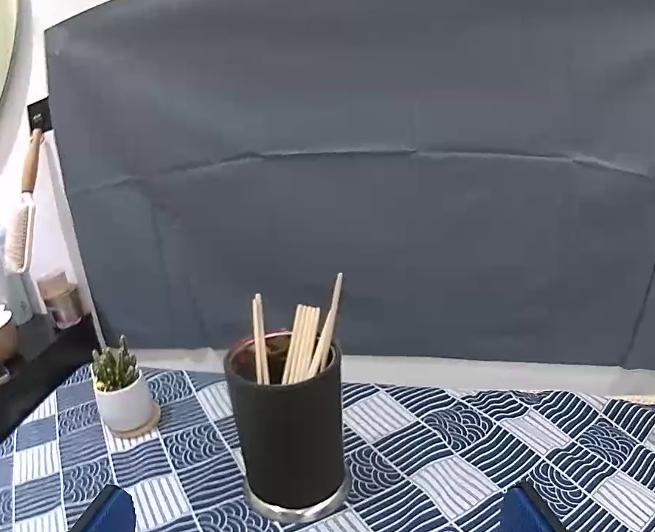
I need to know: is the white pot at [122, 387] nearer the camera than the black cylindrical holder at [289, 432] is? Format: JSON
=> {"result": false}
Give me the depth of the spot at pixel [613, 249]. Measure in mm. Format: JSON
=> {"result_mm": 556}
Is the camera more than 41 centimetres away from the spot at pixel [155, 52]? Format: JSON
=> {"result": true}
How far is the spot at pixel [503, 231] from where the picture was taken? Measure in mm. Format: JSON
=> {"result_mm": 587}
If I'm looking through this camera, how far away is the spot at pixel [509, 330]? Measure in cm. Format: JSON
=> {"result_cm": 63.0}
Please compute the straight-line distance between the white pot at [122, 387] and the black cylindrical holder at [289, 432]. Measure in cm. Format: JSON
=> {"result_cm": 28.6}
